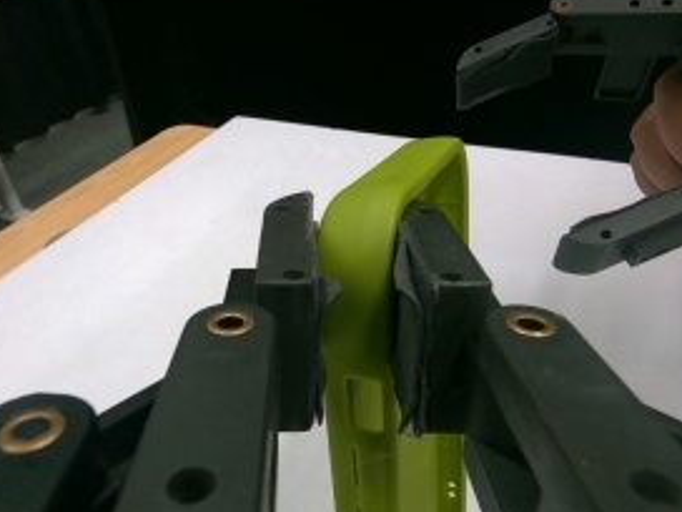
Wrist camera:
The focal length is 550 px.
The 3D distance between point (x=89, y=299) and point (x=181, y=6) comes to 125.9cm.
As for point (x=635, y=372) and point (x=181, y=6), the farther away is point (x=181, y=6).
The Euclidean distance from point (x=43, y=99) to point (x=635, y=372) measures 249.8cm.
Point (x=43, y=99) appears at a camera distance of 223.0cm.
The camera's distance to point (x=613, y=13) comes out to 20.1cm.
The nearer to the camera, of point (x=570, y=169) and point (x=89, y=299), is point (x=89, y=299).
From the viewpoint of this photo, point (x=204, y=161) is 54.4cm away.
